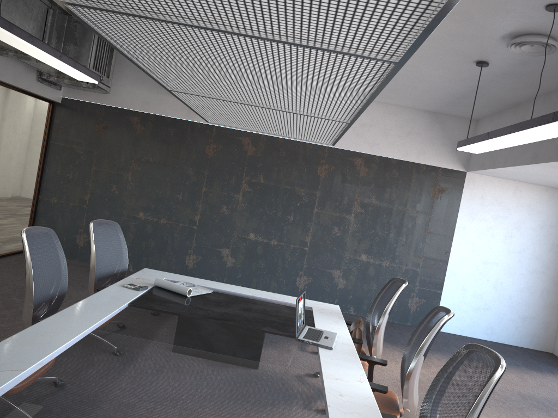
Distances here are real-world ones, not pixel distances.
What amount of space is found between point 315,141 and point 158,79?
224 centimetres

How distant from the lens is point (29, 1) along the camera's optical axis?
4860 mm

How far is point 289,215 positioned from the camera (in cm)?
764

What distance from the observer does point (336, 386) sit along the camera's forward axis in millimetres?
2603

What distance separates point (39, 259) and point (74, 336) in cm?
87

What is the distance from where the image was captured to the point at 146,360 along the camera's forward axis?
249 centimetres

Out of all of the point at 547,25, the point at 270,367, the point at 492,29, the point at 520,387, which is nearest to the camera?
the point at 270,367

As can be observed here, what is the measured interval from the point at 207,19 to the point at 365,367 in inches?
124

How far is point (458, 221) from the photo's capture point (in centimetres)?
756

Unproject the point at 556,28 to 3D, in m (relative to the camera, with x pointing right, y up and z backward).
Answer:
(2.13, 1.39, -3.72)

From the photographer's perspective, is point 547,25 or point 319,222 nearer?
point 547,25

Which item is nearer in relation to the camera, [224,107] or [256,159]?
[224,107]

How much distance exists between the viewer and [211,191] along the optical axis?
7670 millimetres

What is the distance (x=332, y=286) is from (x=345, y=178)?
1.72 m

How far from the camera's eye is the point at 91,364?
7.61 feet

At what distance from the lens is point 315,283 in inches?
302

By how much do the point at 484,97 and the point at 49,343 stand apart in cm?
564

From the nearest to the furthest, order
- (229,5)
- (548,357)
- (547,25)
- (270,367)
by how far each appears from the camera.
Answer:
(229,5) < (270,367) < (547,25) < (548,357)

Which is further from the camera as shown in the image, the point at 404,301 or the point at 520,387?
the point at 404,301

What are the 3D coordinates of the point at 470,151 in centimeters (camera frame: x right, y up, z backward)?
(187, 57, -472)

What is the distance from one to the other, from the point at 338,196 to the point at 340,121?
4210 millimetres

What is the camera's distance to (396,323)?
25.0ft

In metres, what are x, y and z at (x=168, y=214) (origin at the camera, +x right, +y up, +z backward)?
(-1.76, -0.08, -7.70)
